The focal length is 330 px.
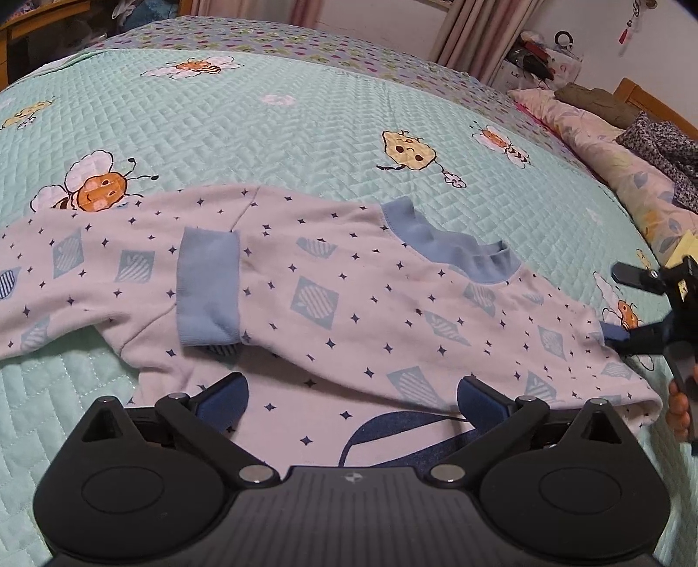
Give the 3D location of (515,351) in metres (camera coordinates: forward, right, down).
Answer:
(0.198, 0.109, 0.033)

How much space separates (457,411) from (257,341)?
10.9 centimetres

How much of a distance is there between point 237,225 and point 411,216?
135 millimetres

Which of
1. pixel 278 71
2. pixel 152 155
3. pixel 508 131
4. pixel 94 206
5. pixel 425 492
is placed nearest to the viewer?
pixel 425 492

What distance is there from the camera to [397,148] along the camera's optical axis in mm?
352

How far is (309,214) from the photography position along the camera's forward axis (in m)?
0.223

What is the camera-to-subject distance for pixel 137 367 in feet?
0.413

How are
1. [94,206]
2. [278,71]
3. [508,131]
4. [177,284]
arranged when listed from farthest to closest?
[508,131]
[278,71]
[94,206]
[177,284]

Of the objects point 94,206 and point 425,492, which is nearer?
point 425,492

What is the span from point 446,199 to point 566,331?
0.172m

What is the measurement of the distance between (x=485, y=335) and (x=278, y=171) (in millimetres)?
208

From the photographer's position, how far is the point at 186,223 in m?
0.183

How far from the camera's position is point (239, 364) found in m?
0.145

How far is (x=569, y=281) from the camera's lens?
0.978ft

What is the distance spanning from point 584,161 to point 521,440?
1.176m

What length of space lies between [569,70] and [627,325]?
2208mm

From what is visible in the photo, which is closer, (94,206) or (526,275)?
(94,206)

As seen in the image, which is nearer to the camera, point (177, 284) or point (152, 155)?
point (177, 284)

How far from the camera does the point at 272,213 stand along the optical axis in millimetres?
212

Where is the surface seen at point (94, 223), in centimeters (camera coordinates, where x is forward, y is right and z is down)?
(15.2, -16.2, -5.0)

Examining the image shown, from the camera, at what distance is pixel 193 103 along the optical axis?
30.9 cm

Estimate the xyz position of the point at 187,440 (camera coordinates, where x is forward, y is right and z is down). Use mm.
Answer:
(68, -41, 34)

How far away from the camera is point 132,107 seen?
278 millimetres
